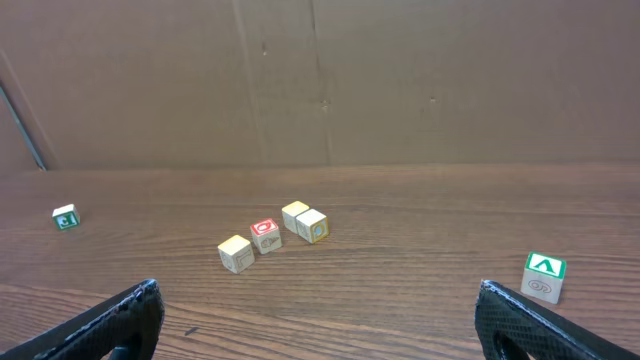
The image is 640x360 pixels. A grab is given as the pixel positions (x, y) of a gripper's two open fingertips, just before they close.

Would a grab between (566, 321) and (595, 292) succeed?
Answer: No

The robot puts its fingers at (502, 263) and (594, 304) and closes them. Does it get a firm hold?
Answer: Yes

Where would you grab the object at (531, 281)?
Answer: [[510, 274], [575, 298]]

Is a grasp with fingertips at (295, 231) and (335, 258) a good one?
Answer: No

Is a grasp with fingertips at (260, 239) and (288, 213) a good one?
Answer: No

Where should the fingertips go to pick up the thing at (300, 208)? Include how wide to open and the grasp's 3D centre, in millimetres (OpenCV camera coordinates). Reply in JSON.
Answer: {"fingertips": [[279, 221], [318, 242]], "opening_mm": 83, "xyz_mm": [-26, 71, 439]}

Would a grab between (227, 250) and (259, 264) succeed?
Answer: Yes

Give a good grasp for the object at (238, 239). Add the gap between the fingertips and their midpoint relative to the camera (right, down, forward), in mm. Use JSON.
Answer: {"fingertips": [[209, 268], [266, 257]], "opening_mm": 71, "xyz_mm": [-96, 102, 394]}

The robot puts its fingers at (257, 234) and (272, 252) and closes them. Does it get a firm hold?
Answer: Yes

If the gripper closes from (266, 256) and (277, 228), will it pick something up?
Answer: Yes

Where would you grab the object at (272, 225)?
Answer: [[251, 239], [287, 238]]

